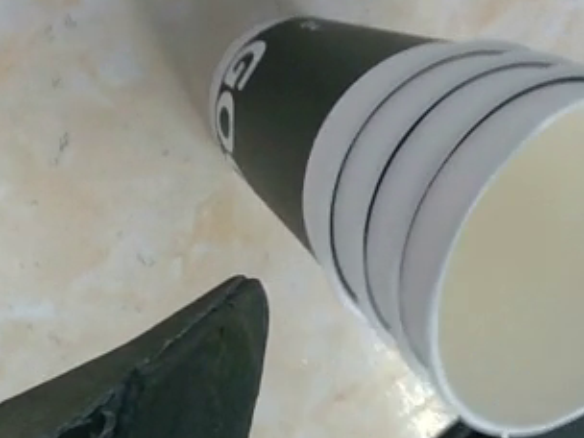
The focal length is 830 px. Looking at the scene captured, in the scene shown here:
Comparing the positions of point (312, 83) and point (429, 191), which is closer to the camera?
point (429, 191)

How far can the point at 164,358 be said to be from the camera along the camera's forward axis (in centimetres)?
10.8

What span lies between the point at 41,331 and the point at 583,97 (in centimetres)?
21.0

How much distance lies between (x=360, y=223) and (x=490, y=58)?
0.171ft

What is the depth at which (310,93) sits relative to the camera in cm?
23.7

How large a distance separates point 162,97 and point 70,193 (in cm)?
4.3

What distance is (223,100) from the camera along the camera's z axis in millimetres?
289

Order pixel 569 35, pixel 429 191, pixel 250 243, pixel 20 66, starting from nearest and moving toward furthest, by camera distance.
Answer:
1. pixel 429 191
2. pixel 20 66
3. pixel 250 243
4. pixel 569 35

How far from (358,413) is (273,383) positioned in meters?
0.05

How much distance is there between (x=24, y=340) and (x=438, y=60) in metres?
0.18

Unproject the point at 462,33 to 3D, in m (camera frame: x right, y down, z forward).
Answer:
(0.072, -0.078, 0.342)

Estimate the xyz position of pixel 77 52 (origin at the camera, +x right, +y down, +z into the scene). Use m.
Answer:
(-0.065, -0.052, 0.278)

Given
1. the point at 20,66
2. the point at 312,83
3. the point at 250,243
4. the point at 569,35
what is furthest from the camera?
the point at 569,35

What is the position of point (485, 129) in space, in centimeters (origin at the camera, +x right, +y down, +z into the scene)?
(4.1, -1.9, 17.3)

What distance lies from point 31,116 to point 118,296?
0.237 feet

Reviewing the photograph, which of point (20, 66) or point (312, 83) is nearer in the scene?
point (312, 83)

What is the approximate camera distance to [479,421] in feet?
0.60

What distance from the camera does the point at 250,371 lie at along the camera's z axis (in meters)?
0.14

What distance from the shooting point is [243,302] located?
0.453 feet

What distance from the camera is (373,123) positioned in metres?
0.20

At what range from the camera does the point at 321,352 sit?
36.9 cm

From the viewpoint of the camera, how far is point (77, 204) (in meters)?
0.30
